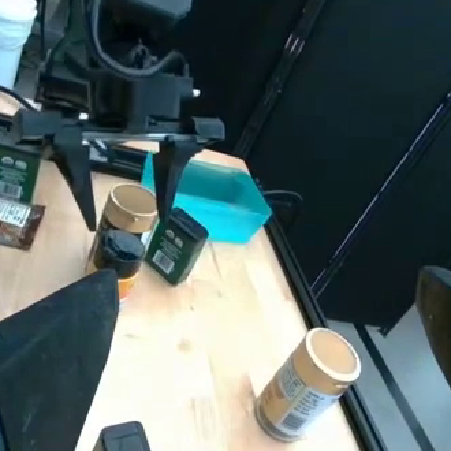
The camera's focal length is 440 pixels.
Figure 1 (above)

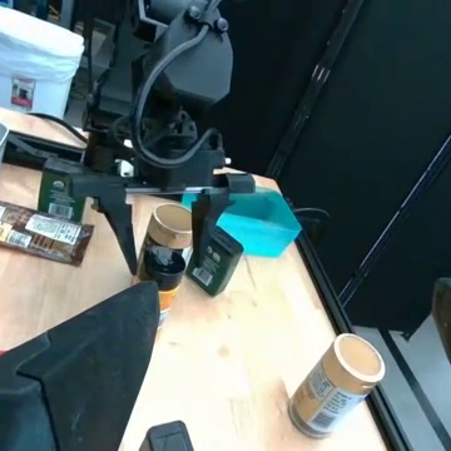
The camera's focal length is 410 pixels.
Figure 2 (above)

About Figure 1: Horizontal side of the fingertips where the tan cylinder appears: right
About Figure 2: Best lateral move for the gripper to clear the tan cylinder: left.
